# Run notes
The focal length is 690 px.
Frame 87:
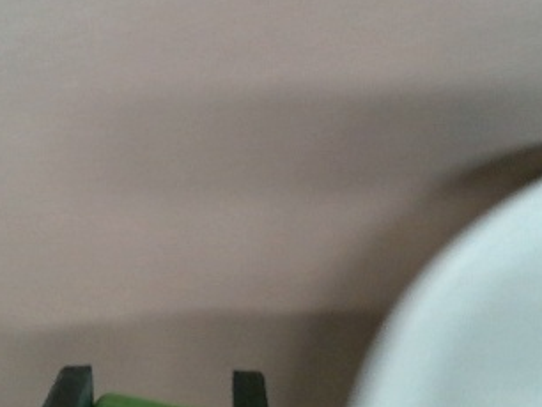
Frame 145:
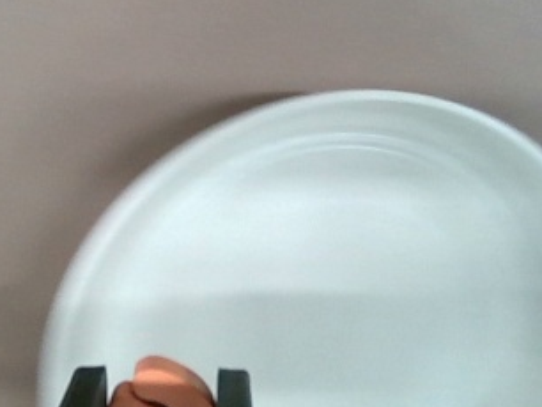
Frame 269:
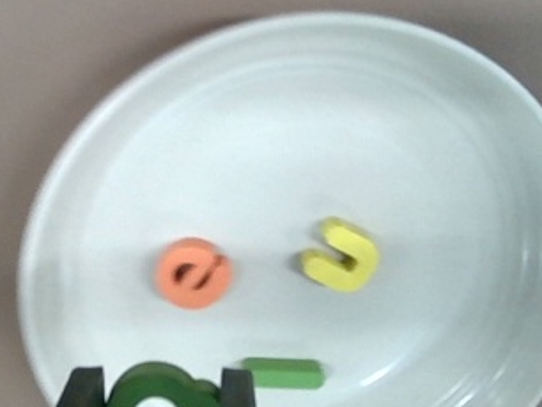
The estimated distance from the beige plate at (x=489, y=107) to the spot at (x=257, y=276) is four inches.
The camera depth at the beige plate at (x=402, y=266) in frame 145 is ten inches.
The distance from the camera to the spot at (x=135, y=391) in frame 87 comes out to eight inches.
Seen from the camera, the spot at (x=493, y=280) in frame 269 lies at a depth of ten inches.
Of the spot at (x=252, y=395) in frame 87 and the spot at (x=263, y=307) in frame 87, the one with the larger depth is the spot at (x=263, y=307) in frame 87.
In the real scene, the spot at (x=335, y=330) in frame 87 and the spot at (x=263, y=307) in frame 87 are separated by one inch, point to point.
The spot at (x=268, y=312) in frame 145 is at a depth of ten inches.
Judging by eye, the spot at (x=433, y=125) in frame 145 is nine inches from the camera.
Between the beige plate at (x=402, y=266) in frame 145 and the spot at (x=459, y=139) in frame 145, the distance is two inches.
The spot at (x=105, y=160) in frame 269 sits nine inches from the camera.
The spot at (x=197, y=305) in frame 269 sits ten inches from the camera.
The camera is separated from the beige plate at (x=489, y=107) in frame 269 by nine inches.
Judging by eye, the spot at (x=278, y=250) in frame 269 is ten inches from the camera.
